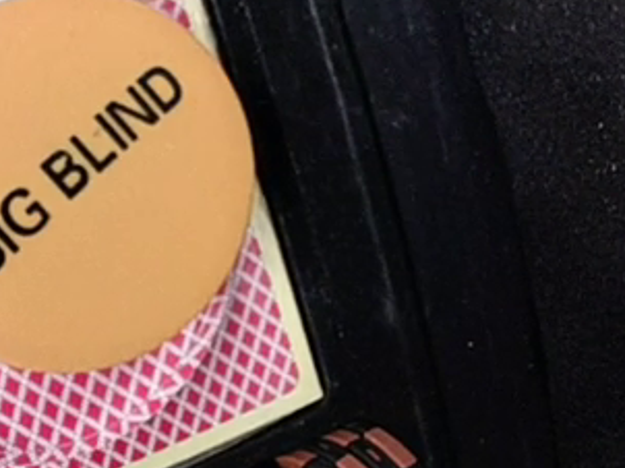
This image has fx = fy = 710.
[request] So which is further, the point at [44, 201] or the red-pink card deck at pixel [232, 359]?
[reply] I'd go with the red-pink card deck at pixel [232, 359].
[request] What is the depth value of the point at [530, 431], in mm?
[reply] Estimated at 114 millimeters.
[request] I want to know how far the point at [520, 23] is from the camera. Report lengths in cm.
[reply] It's 9.8 centimeters away.
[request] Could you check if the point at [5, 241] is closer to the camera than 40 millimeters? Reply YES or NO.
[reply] NO
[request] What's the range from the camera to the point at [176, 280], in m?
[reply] It's 0.088 meters away.
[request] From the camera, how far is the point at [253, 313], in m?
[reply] I'd estimate 0.107 meters.
